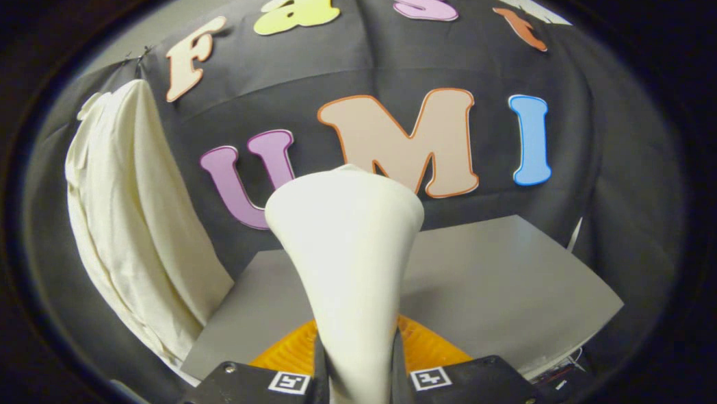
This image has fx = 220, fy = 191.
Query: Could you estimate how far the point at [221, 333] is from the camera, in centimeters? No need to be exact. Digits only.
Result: 21
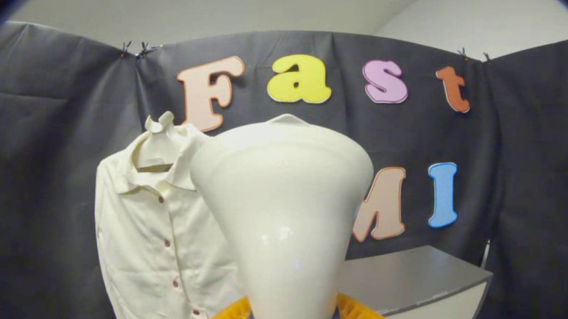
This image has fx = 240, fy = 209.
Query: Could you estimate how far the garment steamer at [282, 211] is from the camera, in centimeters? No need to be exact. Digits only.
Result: 10
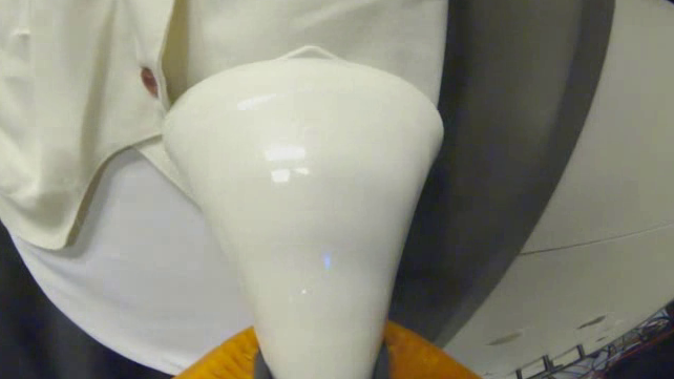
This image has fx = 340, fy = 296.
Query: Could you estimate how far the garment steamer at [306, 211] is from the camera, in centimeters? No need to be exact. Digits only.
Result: 10
